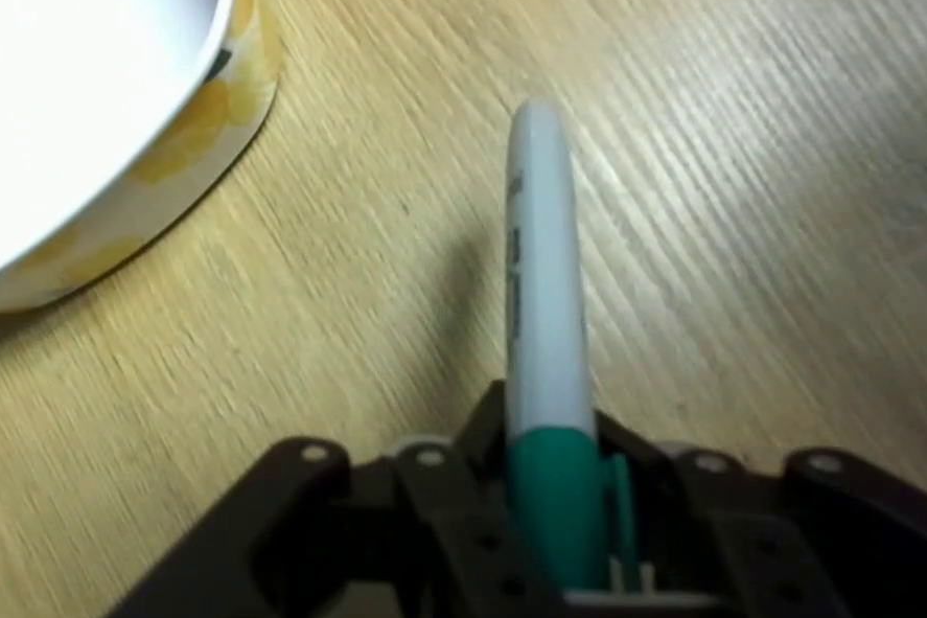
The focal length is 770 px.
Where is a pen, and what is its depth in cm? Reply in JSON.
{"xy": [557, 478], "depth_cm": 13.0}
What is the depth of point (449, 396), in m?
0.246
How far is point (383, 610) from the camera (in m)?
0.248
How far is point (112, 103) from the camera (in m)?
0.269
